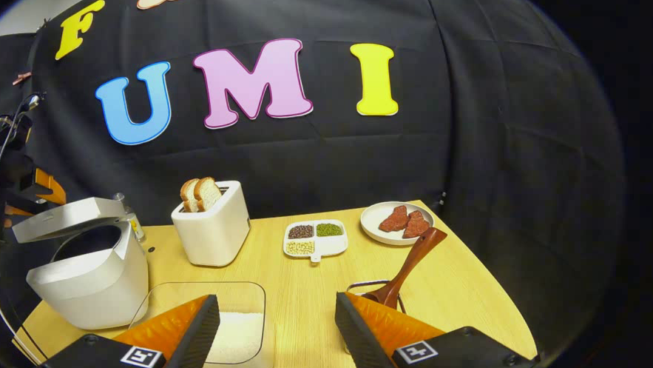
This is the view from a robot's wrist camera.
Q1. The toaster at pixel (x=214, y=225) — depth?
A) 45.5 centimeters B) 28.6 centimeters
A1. A) 45.5 centimeters

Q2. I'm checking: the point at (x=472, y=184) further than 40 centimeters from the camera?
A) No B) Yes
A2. B) Yes

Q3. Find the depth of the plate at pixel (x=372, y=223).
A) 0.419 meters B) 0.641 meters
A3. B) 0.641 meters

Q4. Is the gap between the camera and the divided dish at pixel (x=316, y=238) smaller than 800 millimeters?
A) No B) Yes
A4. B) Yes

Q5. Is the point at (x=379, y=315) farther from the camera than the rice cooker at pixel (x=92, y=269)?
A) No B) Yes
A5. A) No

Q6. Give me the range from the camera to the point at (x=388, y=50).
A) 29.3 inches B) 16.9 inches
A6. A) 29.3 inches

